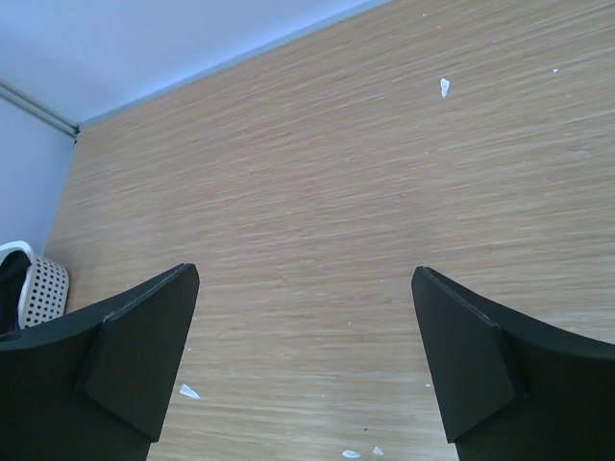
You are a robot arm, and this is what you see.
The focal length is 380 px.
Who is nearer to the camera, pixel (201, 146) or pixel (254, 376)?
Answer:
Pixel (254, 376)
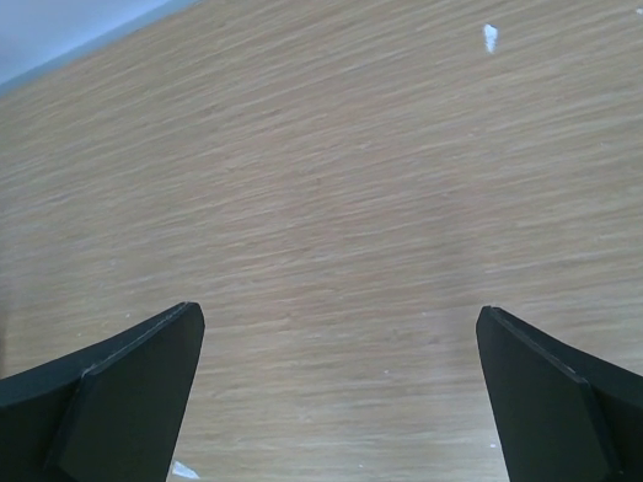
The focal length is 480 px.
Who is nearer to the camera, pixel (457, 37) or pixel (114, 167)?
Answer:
Pixel (457, 37)
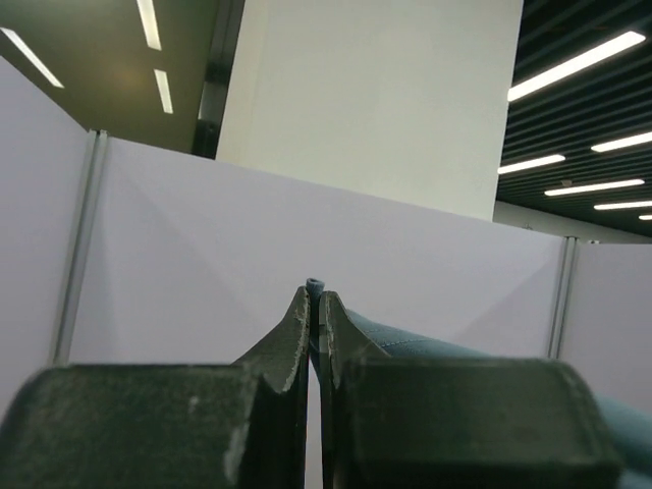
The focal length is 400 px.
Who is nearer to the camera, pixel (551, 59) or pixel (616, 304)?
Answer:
Pixel (616, 304)
